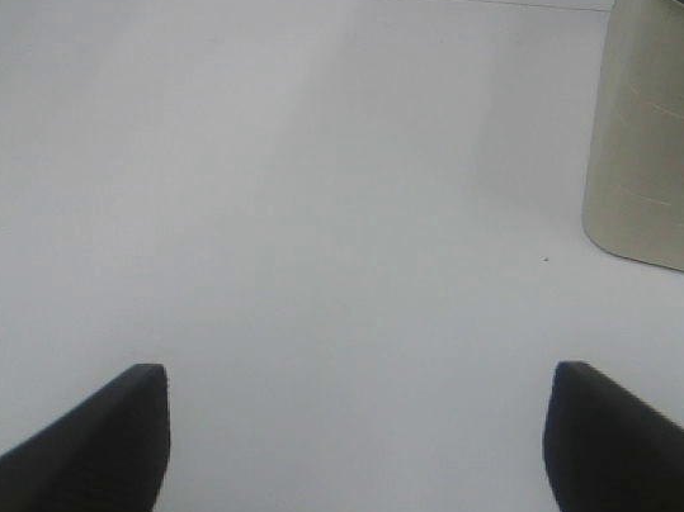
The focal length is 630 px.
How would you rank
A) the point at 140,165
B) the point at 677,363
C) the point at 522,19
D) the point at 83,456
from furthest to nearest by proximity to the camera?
the point at 522,19
the point at 140,165
the point at 677,363
the point at 83,456

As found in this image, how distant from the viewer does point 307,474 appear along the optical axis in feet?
1.185

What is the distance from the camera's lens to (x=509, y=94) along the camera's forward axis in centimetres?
57.4

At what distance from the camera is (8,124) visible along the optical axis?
553mm

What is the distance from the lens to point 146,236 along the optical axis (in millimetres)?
472

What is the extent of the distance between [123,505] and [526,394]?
0.326m

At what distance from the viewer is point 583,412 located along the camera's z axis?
0.342ft

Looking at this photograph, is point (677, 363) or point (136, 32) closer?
point (677, 363)

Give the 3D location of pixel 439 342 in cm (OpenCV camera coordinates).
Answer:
(6.4, 5.7, 41.2)

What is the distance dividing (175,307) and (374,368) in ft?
0.463

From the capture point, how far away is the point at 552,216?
1.573 feet

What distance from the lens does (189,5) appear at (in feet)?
2.201

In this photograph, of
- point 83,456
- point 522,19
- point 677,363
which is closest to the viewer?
point 83,456

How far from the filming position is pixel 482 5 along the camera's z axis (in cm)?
66.7

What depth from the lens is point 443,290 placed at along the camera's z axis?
43.8 cm

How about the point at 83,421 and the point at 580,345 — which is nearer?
the point at 83,421

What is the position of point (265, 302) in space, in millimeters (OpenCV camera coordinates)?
(-52, 32, 434)

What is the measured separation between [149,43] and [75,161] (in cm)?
17.1

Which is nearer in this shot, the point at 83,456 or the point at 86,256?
the point at 83,456

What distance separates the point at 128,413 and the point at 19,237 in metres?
0.425

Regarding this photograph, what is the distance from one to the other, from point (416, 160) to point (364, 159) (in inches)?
1.69

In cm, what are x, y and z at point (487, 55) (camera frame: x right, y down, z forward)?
(14.2, -19.5, 61.2)

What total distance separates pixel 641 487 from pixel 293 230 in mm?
398
